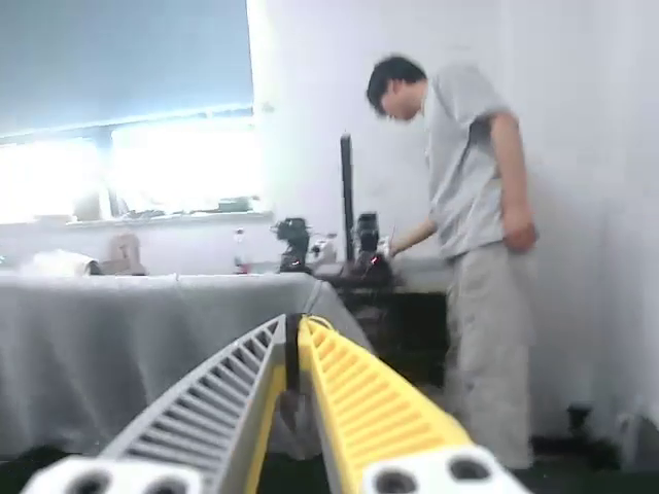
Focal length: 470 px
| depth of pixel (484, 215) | 120 centimetres |
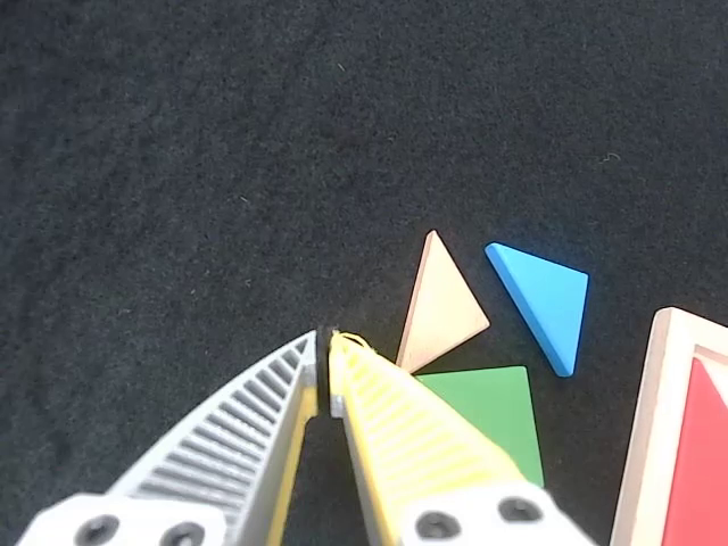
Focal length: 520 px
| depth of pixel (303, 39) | 18 centimetres |
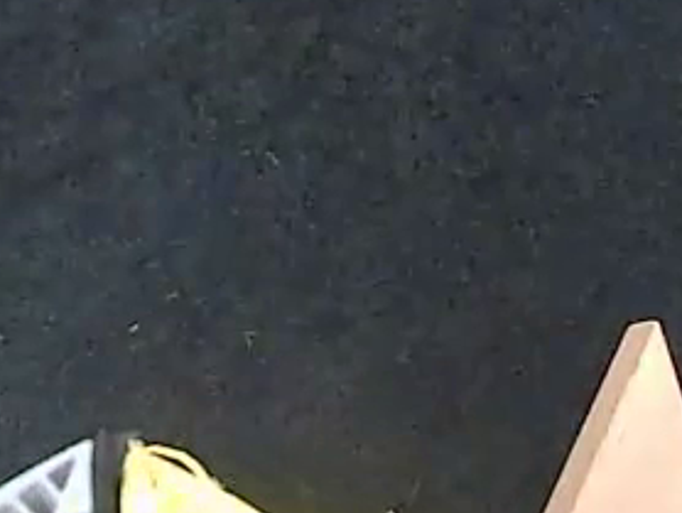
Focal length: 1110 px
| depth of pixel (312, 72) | 17 centimetres |
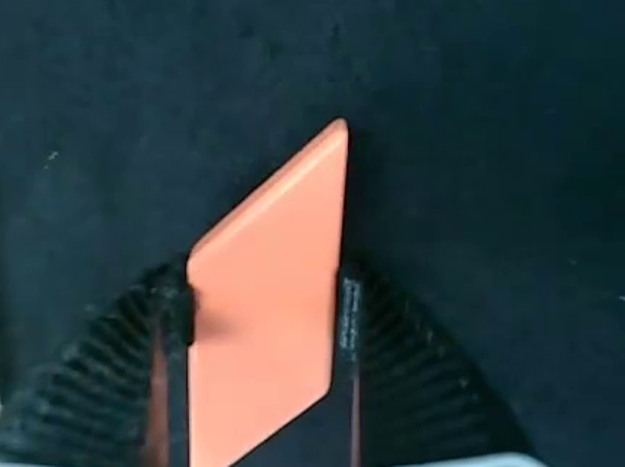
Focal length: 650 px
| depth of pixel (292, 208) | 11 centimetres |
